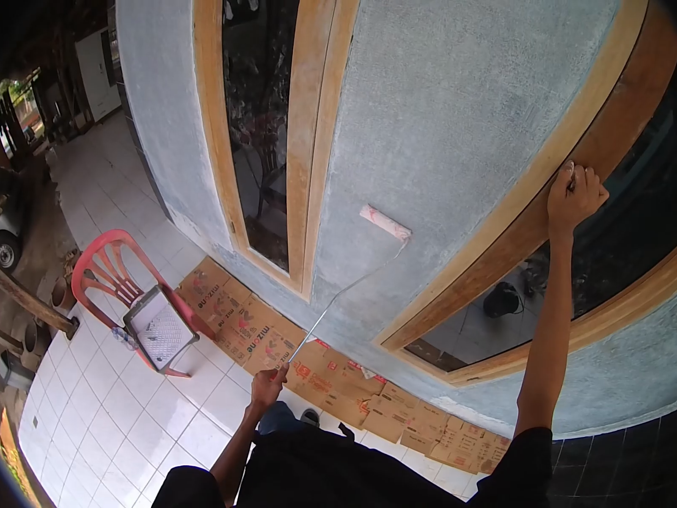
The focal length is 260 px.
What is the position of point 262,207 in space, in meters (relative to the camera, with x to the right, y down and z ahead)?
(-0.570, -0.348, 1.871)

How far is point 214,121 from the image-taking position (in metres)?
0.65

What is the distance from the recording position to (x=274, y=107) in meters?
0.51

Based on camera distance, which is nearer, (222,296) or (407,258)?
(407,258)

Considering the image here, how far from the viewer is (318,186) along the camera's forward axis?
2.031 ft

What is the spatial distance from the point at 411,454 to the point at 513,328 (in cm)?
123.9

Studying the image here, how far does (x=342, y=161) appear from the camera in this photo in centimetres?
51.8

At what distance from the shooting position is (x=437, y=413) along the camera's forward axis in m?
1.38

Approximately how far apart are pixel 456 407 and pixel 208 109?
184.8cm

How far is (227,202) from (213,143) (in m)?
0.28

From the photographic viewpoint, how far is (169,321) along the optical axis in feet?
3.50

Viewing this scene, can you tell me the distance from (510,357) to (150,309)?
1.58 m

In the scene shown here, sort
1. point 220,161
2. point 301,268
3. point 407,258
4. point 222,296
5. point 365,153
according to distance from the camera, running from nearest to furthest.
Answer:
point 365,153 → point 407,258 → point 220,161 → point 301,268 → point 222,296

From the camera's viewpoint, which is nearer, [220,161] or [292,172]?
[292,172]

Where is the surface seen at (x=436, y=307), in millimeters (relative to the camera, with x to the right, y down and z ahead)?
(274, 148, 682)

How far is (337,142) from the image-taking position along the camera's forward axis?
1.610 ft

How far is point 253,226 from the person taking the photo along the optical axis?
2.12 metres

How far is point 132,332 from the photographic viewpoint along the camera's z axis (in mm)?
959

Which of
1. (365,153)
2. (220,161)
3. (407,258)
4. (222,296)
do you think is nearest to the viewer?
(365,153)

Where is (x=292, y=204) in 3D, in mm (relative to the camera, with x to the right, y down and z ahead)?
(-133, -142, 736)

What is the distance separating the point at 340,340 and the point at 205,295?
3.178ft

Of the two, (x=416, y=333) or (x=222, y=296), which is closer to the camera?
(x=416, y=333)

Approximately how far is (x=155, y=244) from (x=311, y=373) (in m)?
1.62
